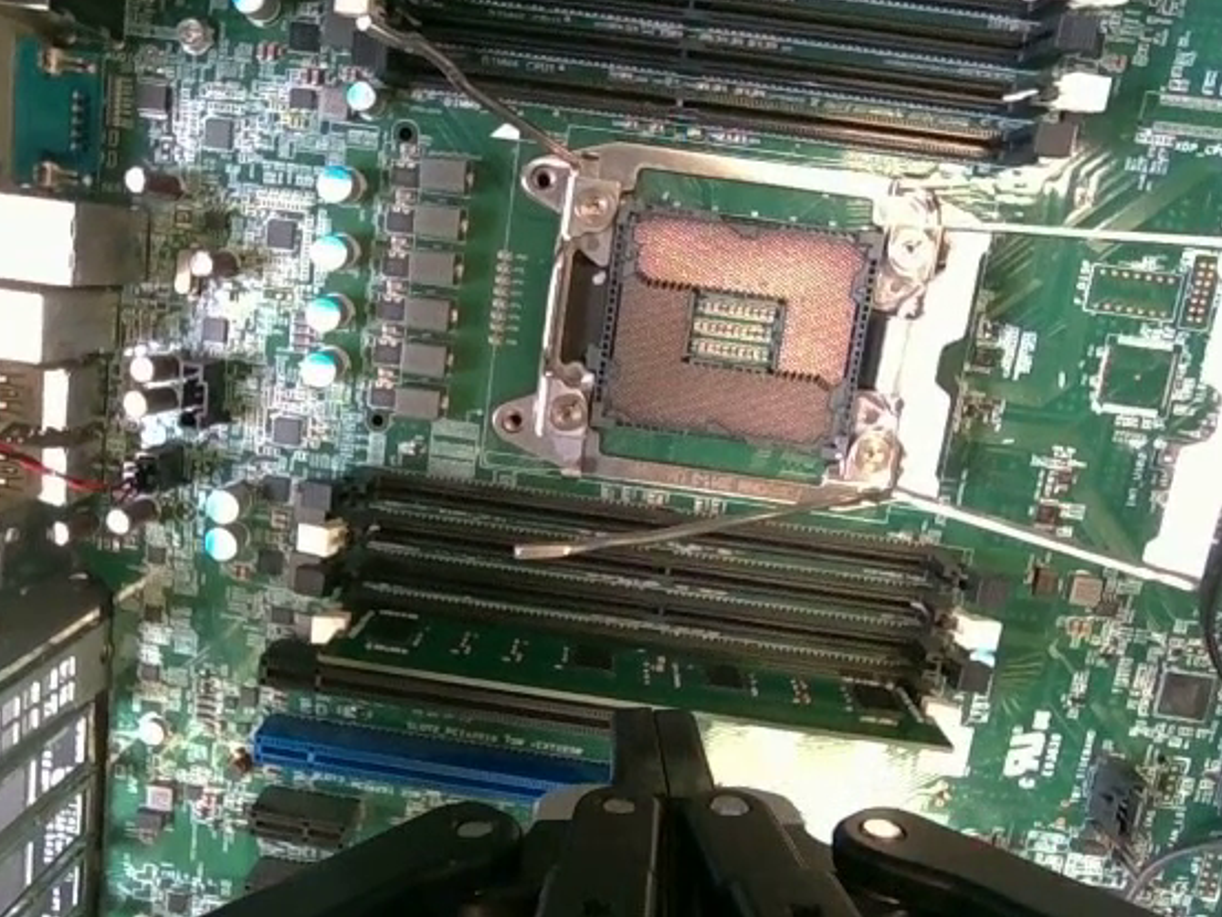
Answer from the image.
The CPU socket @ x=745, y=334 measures 9 centimeters across.
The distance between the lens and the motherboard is 19 centimeters.
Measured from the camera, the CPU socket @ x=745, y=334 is 20 centimeters away.
